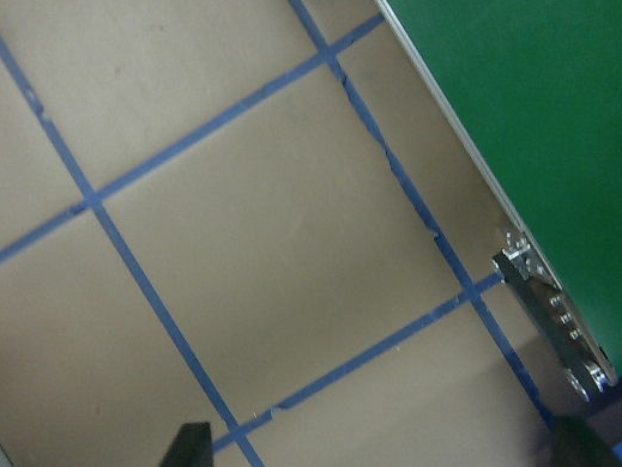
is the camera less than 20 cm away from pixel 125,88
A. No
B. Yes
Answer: A.
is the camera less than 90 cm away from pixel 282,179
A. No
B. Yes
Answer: B.
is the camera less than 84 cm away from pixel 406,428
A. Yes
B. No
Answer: A.
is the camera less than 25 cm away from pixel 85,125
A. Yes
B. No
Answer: B.
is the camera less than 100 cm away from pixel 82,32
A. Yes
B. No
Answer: A.
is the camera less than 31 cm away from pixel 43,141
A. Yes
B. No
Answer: B.
